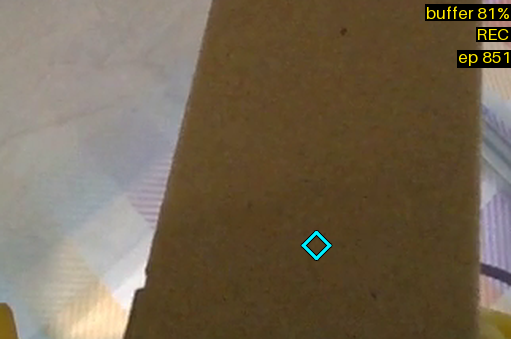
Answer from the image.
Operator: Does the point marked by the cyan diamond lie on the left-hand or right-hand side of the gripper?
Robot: Right.
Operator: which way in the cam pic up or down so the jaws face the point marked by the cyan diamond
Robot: Up.
